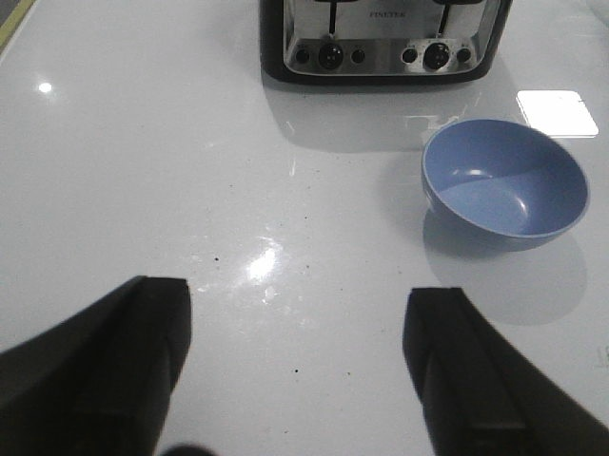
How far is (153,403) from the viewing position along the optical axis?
0.08 metres

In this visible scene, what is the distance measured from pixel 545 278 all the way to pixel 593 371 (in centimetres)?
7.9

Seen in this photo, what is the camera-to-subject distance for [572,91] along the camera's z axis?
1.806 feet

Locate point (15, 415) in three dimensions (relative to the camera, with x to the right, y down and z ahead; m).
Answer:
(-0.039, 0.028, 0.063)

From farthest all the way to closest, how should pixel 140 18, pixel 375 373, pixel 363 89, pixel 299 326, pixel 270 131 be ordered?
pixel 140 18, pixel 363 89, pixel 270 131, pixel 299 326, pixel 375 373

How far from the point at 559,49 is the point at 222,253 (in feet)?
1.67

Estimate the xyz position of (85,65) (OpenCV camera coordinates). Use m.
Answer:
(-0.265, -0.171, 0.567)

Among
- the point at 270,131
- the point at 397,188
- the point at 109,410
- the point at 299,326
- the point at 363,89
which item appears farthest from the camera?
the point at 363,89

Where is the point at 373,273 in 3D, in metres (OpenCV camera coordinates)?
(0.057, 0.056, 0.393)

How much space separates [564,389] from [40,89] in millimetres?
589

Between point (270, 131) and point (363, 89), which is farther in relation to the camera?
point (363, 89)

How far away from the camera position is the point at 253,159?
1.557ft

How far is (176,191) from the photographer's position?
0.45 meters

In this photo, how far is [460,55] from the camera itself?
511mm

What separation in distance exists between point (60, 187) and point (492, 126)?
0.41 metres

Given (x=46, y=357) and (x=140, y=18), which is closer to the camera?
(x=46, y=357)

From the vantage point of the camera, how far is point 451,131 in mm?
429

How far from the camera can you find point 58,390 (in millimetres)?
72

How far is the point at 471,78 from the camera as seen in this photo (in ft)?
1.75

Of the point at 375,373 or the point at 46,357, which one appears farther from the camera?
the point at 375,373

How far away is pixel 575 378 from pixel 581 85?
370 millimetres

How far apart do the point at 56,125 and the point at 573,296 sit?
1.708 feet

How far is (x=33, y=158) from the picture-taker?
46.9 centimetres
